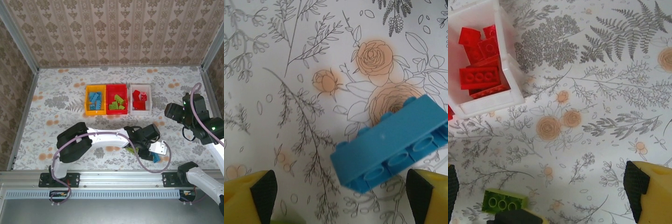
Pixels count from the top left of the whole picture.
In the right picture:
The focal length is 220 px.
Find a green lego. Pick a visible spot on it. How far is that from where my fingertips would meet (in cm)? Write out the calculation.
Where the fingertips would meet: pixel (540, 172), depth ≈ 9.3 cm
Green lego: pixel (503, 200), depth ≈ 32.0 cm
Forward = object depth - fingertip depth = 32.0 - 9.3 = 22.7 cm
Right of the fingertips ≈ -5.1 cm
Down from the fingertips ≈ 12.8 cm
Distance = sqrt(forward^2 + right^2 + down^2) = sqrt(22.7^2 + (-5.1)^2 + 12.8^2) = 26.6 cm
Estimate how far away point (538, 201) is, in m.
0.326
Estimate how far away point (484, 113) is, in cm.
36.4
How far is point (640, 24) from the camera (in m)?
0.356
